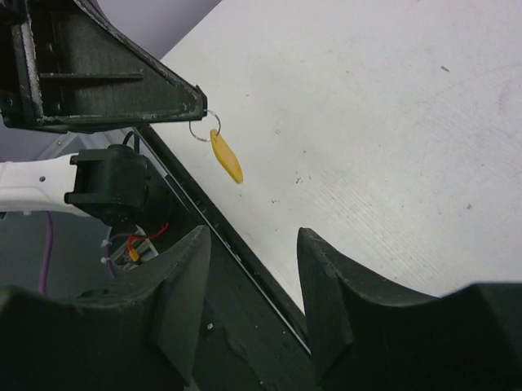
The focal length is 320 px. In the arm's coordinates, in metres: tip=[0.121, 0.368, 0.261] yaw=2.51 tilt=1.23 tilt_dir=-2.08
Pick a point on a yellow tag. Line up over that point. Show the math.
Yellow tag: at (225, 155)
Going straight down, the gripper lands at: (329, 280)
Error right in the picture ≈ -0.027 m
Error up in the picture ≈ 0.056 m
Picture right, in the arm's axes = (cos(yaw), sin(yaw)) = (cos(2.51), sin(2.51)) = (-0.807, 0.590)
Picture up, in the arm's axes = (-sin(yaw), cos(yaw)) = (-0.590, -0.807)
Move = error right × picture right + error up × picture up = -0.027 × (-0.807, 0.590) + 0.056 × (-0.590, -0.807) = (-0.011, -0.061) m
Target = tip + move = (0.121, 0.368) + (-0.011, -0.061) = (0.110, 0.307) m
Distance to move = √((-0.011)² + (-0.061)²) = 0.062 m
Lined up already (within 0.02 m)? 0.062 ≥ 0.02, so no
